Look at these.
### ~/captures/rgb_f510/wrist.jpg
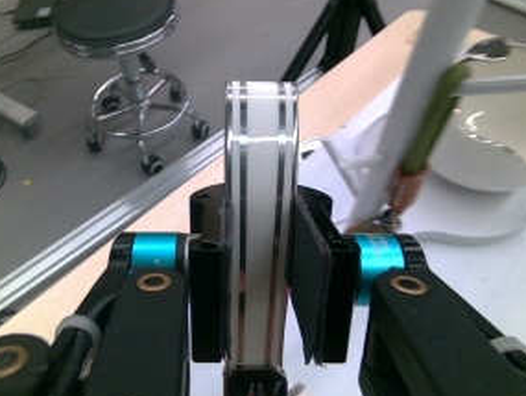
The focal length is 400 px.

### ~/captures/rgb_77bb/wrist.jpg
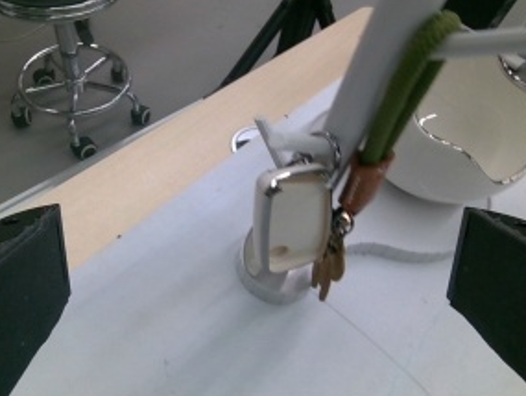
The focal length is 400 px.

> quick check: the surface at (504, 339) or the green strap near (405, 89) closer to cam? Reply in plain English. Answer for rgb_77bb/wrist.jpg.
In the comparison between the surface at (504, 339) and the green strap near (405, 89), the closer to the camera is the surface at (504, 339).
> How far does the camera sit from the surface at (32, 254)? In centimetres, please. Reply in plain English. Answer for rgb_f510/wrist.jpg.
The estimated depth of the surface at (32, 254) from the camera is 102.7 cm.
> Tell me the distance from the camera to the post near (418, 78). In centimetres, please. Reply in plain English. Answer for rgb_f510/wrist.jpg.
From the lens, the post near (418, 78) is about 20.1 cm away.
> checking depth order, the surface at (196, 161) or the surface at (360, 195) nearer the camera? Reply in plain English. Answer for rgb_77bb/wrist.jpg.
Comparing the surface at (196, 161) and the surface at (360, 195), the smaller distance from the camera belongs to the surface at (360, 195).
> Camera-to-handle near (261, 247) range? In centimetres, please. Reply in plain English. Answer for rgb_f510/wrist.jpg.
The distance between the camera and the handle near (261, 247) comes out to 8.6 cm.
